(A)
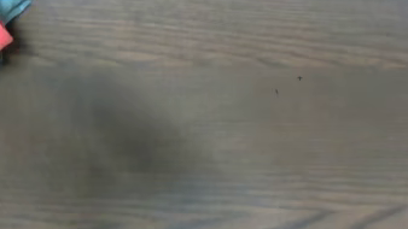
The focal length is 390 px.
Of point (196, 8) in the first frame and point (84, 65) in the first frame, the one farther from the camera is point (196, 8) in the first frame.
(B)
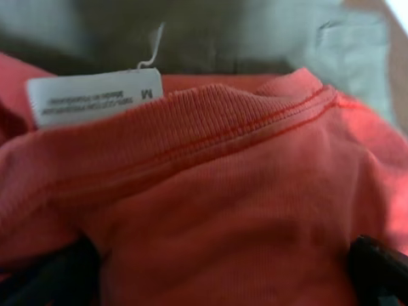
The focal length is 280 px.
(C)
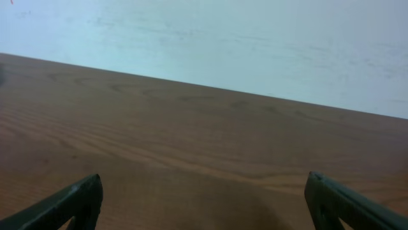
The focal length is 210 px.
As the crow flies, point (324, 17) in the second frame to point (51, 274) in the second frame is 18 cm.
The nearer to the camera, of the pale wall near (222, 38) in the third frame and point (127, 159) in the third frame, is point (127, 159) in the third frame.
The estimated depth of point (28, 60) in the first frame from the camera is 42 cm.
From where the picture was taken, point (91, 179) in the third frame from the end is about 38 cm away.
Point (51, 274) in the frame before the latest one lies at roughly 7 cm from the camera.
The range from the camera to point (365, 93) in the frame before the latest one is 17 cm.
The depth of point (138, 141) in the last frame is 38 cm.
